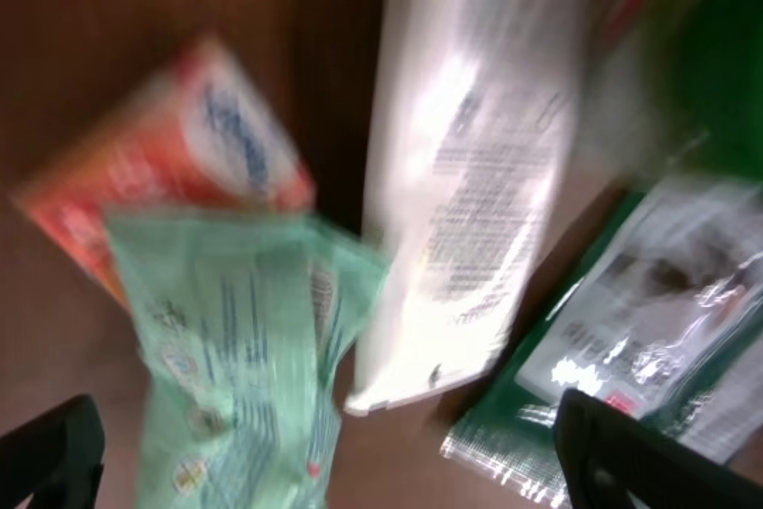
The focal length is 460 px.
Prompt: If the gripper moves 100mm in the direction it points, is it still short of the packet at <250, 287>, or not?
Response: no

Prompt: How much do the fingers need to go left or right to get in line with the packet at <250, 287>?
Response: left: 22mm

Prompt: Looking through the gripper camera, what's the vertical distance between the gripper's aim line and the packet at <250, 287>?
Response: up: 6mm

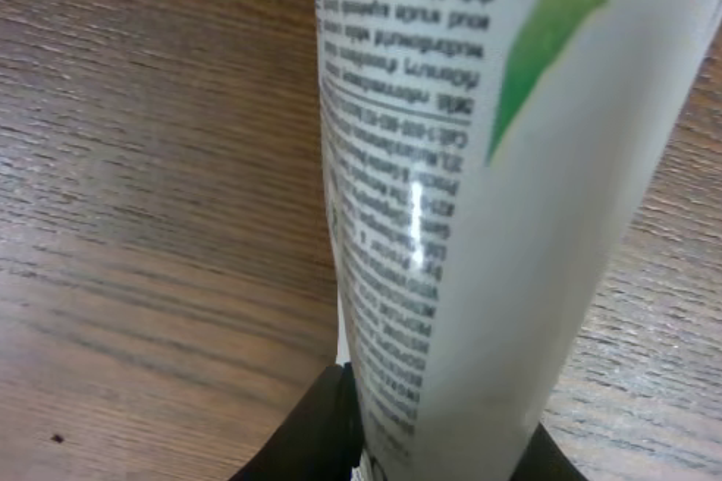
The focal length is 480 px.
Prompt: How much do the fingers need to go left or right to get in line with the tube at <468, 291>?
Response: right: 9mm

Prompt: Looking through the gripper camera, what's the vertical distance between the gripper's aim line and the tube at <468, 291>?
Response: up: 37mm

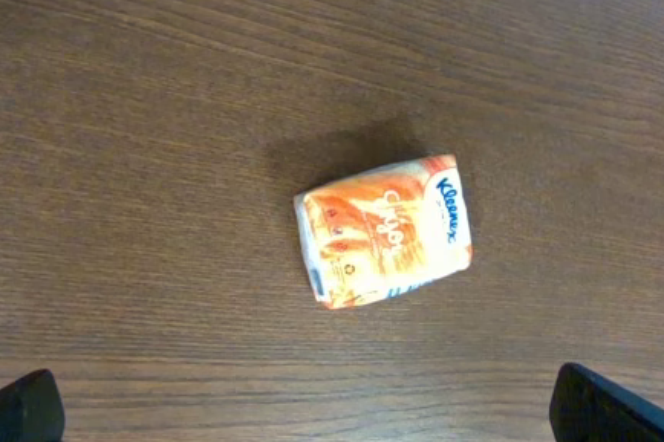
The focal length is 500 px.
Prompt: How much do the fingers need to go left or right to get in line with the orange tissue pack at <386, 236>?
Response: right: 34mm

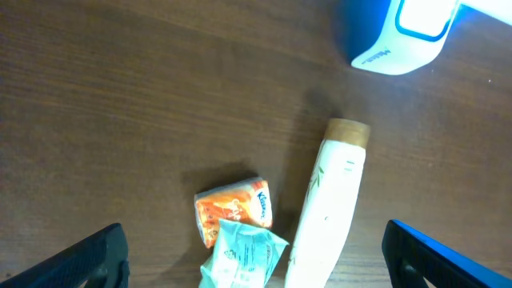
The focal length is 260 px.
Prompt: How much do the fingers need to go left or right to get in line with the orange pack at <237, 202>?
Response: left: 18mm

